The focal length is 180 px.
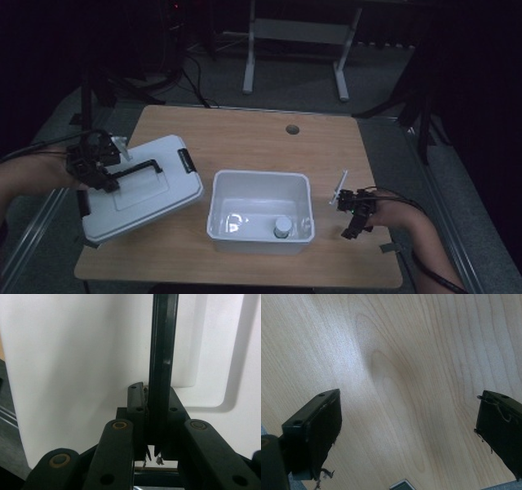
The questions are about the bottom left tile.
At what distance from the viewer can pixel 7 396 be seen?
993mm

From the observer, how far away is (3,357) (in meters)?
0.313

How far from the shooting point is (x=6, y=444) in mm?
1068

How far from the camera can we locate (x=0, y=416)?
1.025 meters

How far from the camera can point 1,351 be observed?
1.027 ft

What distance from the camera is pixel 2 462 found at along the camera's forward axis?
3.597 ft
